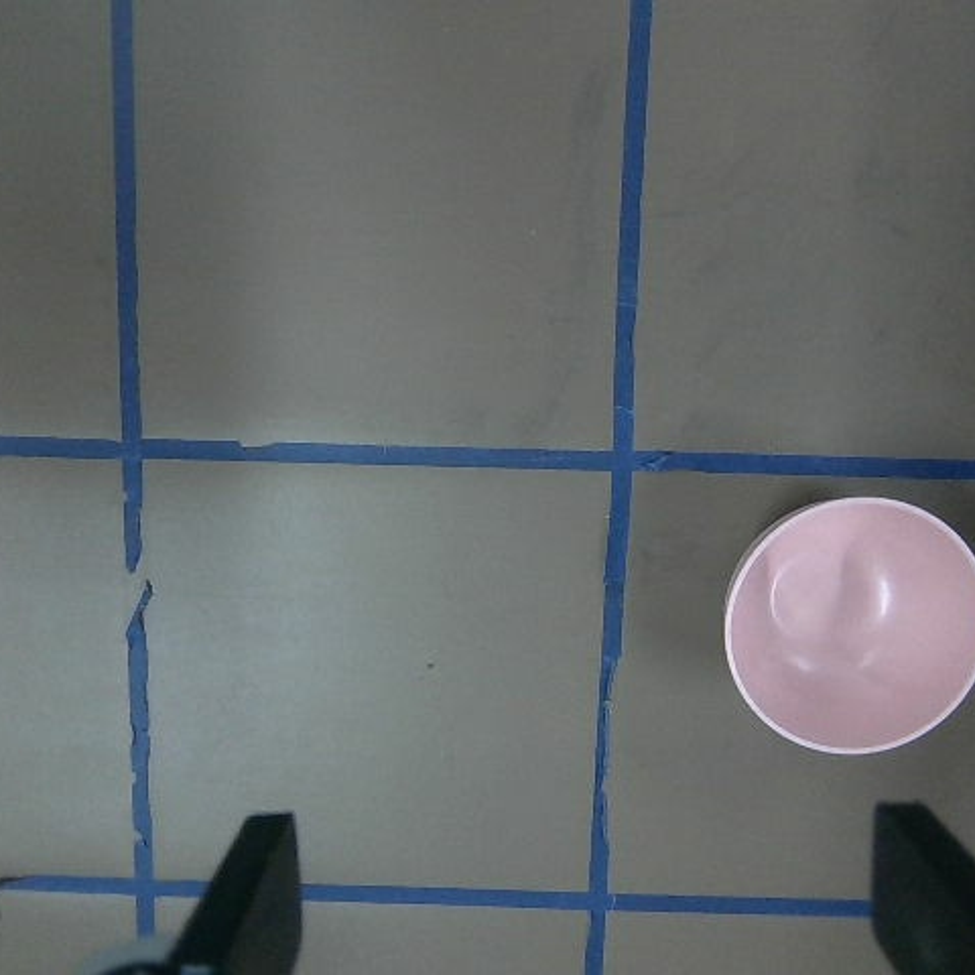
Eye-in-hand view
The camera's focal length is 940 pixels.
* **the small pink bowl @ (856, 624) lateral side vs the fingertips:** right
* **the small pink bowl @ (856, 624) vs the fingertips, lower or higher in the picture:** higher
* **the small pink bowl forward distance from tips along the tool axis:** 12.3 inches
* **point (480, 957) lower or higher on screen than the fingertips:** lower
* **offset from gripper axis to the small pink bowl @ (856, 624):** right: 6.3 inches, down: 1.7 inches
